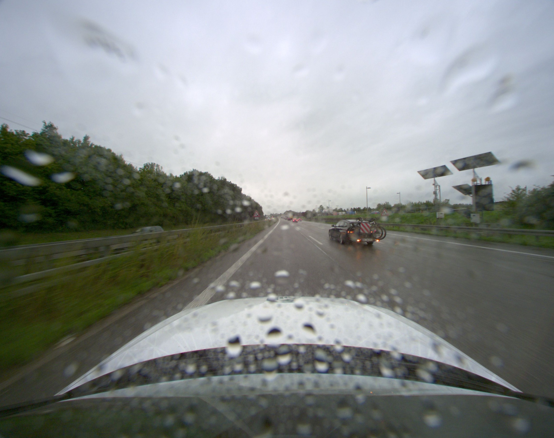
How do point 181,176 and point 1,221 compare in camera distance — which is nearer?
point 1,221

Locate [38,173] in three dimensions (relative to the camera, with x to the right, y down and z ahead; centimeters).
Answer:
(-2708, -490, 2318)

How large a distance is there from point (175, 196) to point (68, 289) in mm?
57737

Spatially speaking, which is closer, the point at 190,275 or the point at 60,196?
the point at 190,275

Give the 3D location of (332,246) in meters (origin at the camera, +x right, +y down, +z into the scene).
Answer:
(2.72, 1.51, 10.90)

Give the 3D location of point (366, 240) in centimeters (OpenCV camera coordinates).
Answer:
(398, 107, 966)

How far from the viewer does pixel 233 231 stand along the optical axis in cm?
1478

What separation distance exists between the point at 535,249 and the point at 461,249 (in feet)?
11.2

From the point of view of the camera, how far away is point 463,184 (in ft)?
57.0

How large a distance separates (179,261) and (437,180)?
2491cm

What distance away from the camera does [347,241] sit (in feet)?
34.5

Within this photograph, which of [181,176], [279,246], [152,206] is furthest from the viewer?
[181,176]

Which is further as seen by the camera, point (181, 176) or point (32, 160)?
point (181, 176)

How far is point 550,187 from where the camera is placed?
1339 centimetres

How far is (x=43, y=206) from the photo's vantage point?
22.6m

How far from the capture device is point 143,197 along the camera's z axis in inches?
1719

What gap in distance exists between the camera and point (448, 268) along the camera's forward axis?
597cm

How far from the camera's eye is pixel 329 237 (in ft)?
53.8

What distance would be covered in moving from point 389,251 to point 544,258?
497 cm

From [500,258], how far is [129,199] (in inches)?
1698

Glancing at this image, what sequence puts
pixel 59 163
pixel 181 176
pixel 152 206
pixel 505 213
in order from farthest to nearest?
pixel 181 176 → pixel 152 206 → pixel 59 163 → pixel 505 213

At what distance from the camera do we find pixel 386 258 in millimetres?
7668

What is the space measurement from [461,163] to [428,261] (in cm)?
1613
